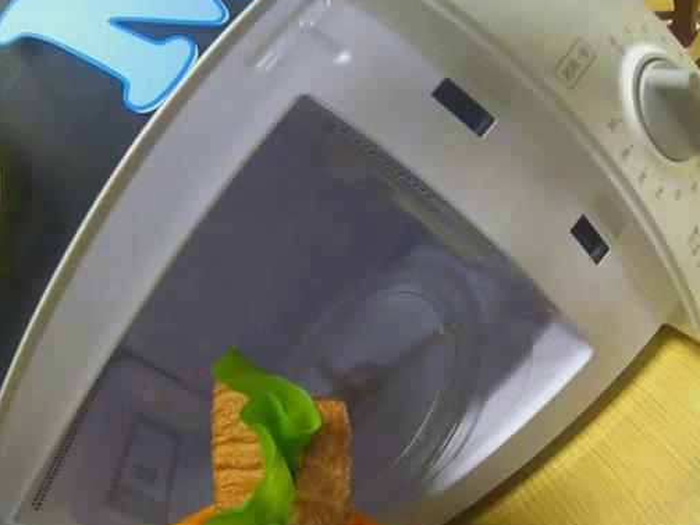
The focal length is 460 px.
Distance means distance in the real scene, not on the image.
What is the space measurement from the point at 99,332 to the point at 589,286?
0.620ft

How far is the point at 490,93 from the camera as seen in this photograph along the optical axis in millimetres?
130

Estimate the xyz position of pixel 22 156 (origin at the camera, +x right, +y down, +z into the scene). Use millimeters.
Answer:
(-366, -157, 405)

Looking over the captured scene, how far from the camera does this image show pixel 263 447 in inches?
3.84

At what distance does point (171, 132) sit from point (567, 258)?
15.0 centimetres

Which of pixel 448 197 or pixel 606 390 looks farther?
pixel 606 390

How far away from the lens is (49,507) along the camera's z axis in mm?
161

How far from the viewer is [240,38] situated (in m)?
0.110

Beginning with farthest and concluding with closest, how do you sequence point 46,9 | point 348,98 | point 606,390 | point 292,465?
point 46,9, point 606,390, point 348,98, point 292,465

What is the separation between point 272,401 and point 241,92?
94 millimetres

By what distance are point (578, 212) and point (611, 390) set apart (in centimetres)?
12.7

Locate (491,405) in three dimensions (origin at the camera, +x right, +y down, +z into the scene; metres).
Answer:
(0.077, 0.081, 0.214)

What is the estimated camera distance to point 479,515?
21.6 centimetres

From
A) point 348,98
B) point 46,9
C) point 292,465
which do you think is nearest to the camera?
point 292,465

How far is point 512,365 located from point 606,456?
0.251 ft

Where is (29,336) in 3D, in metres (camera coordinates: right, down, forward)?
(-0.104, 0.025, 0.117)

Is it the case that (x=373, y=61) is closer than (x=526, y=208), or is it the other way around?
(x=373, y=61)

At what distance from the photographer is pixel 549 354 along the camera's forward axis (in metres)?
0.204

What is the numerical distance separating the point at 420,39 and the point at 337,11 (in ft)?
0.084

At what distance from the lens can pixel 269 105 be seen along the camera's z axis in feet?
0.383

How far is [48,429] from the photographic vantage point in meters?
0.128

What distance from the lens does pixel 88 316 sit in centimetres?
12.0

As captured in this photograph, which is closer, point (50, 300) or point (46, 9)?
point (50, 300)
